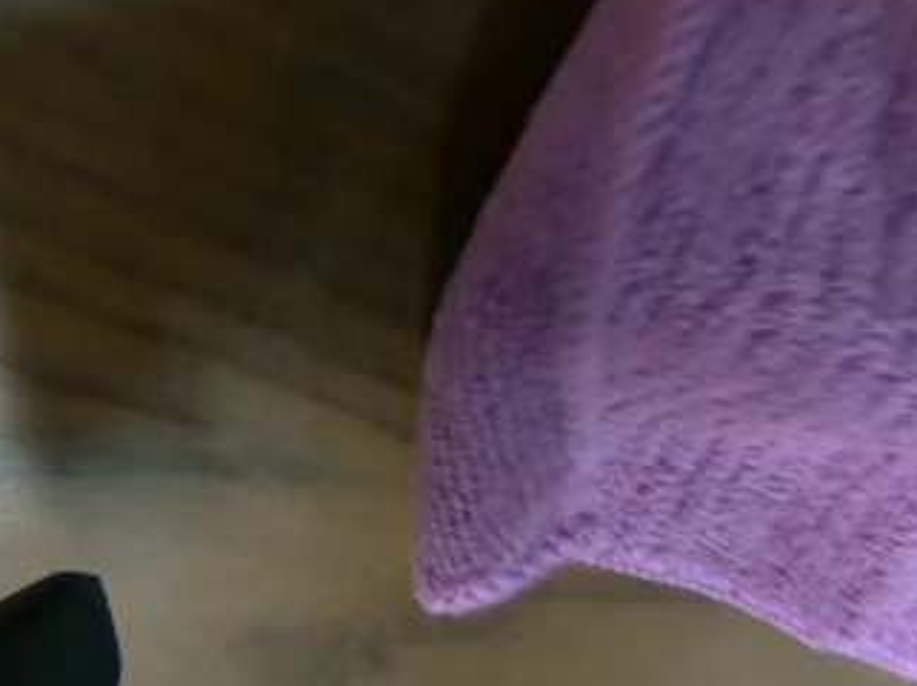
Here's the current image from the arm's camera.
(1) For alignment with the mauve cloth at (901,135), is a rightward move of the end effector required?
Solution: yes
(2) To aim the TCP right at the mauve cloth, is that up or down in the image?
Solution: That's a move up.
(3) How far back from the lens is the mauve cloth?
Solution: It's roughly 13 cm from the lens.
